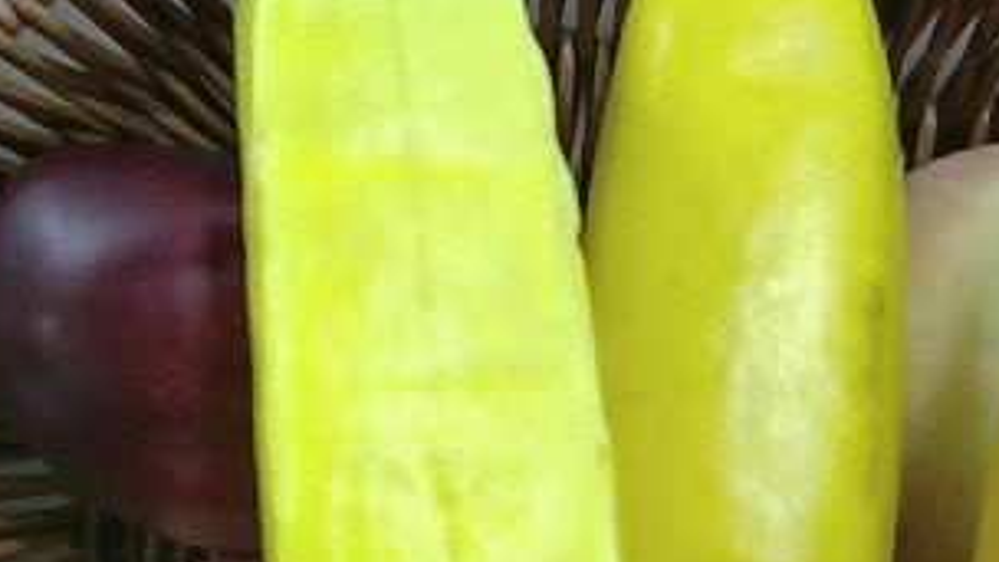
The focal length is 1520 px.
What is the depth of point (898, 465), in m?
0.18
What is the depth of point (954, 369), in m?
0.19
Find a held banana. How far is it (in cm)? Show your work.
Position in the image: (432, 530)
Edge pixels: (257, 427), (600, 394)
Size in the image = sqrt((600 - 257)^2 + (427 - 394)^2) = 345 px
Actual size ≈ 2.8 cm
Depth = focal length * actual size / size in the image = 1520 * 2.8 / 345 = 12.3 cm
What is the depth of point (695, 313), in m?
0.18
